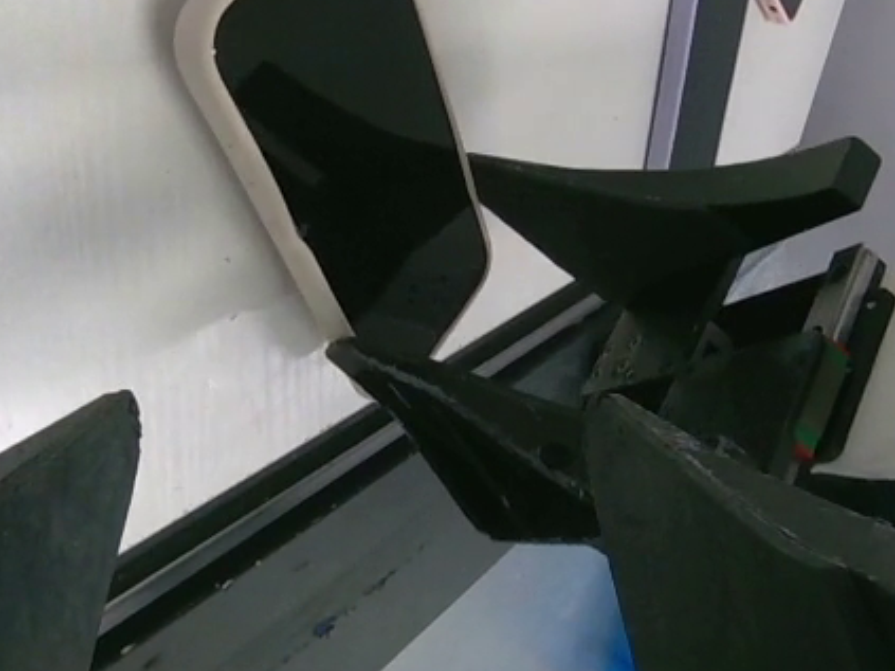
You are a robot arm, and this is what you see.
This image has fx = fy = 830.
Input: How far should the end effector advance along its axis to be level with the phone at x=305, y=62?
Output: 99 mm.
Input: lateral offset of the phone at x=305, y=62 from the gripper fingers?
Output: Left by 14 mm.
